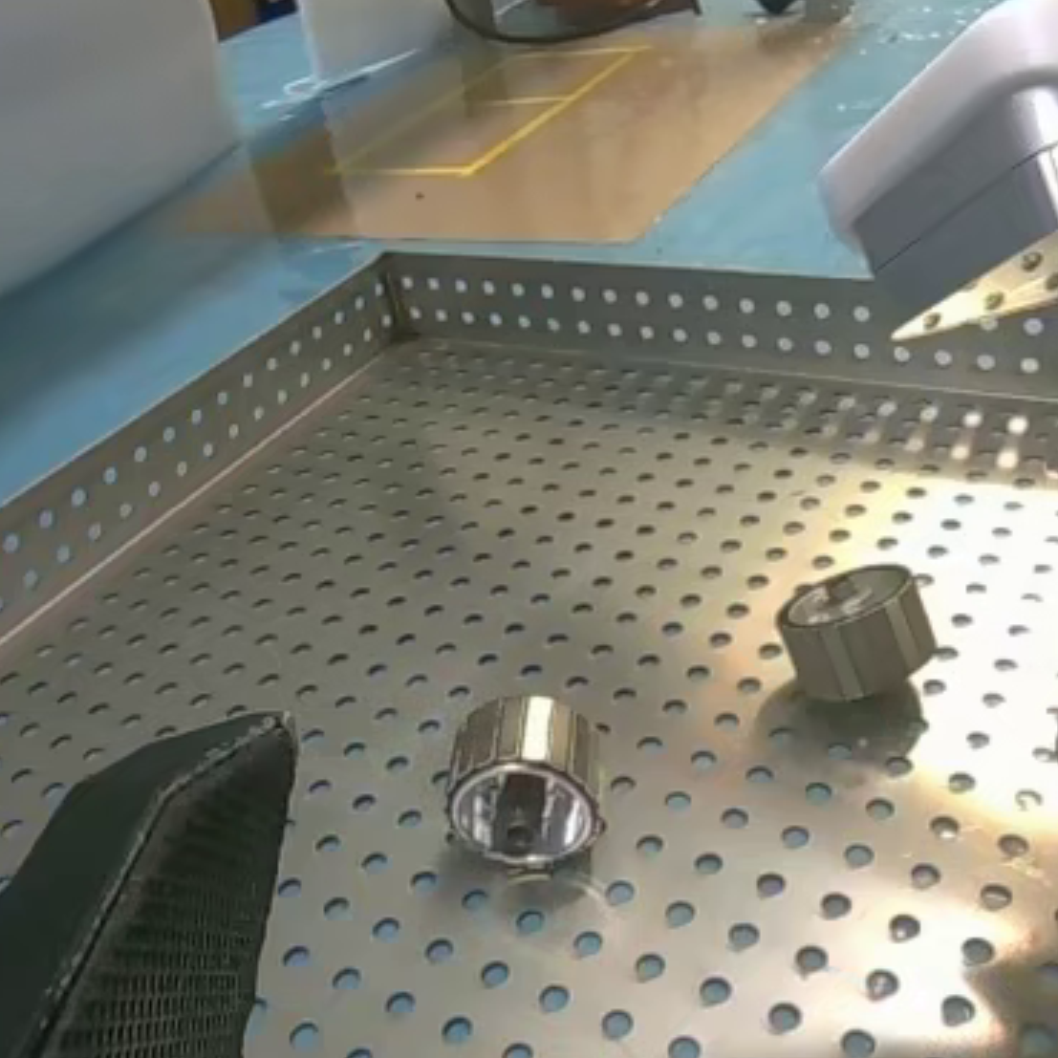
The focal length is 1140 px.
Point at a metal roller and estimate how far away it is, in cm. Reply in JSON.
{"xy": [855, 629], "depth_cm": 26.6}
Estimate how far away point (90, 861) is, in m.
0.073
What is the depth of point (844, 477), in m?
0.363
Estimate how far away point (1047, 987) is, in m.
0.220
